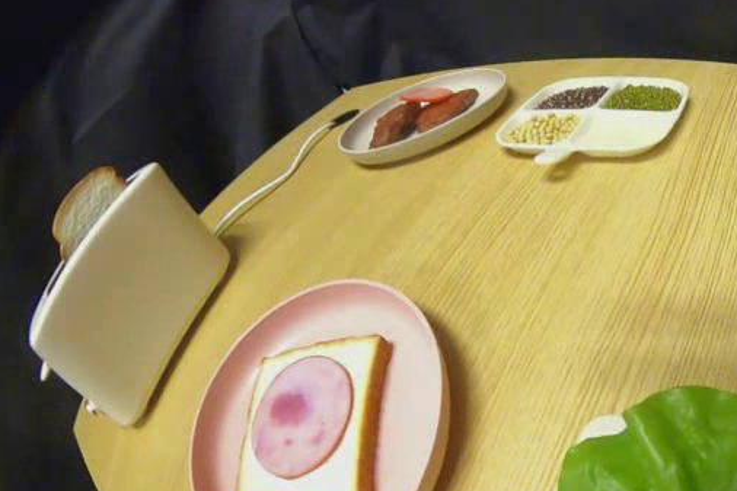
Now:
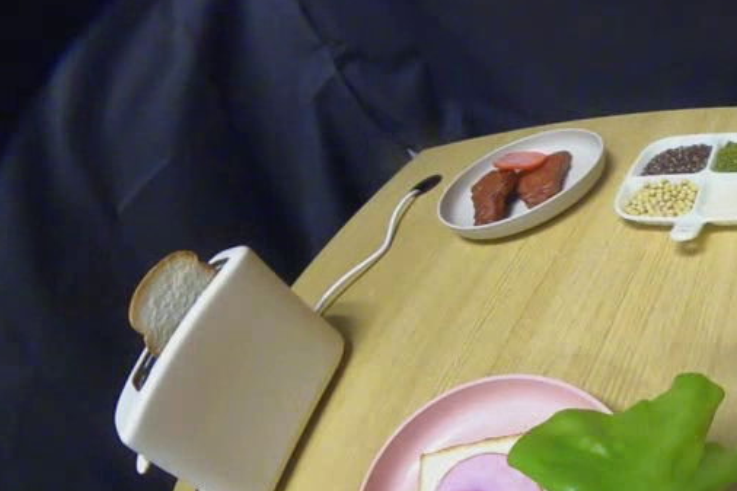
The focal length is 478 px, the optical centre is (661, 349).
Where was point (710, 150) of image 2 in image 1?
[606, 91]
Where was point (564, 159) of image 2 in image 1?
[469, 96]
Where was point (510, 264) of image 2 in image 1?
[390, 187]
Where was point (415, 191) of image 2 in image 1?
[332, 123]
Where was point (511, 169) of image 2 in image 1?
[416, 102]
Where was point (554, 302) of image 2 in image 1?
[416, 222]
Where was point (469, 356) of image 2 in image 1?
[329, 271]
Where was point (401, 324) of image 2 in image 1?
[283, 241]
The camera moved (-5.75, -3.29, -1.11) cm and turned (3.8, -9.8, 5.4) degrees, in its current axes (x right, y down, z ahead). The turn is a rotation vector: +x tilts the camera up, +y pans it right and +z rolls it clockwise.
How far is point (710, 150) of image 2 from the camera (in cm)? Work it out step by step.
Same point in image 1: (606, 91)
Lens distortion: too large to triangulate
Depth ≈ 45.7 cm
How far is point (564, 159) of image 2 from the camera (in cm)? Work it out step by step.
Same point in image 1: (469, 96)
Lens distortion: too large to triangulate
Depth ≈ 52.2 cm
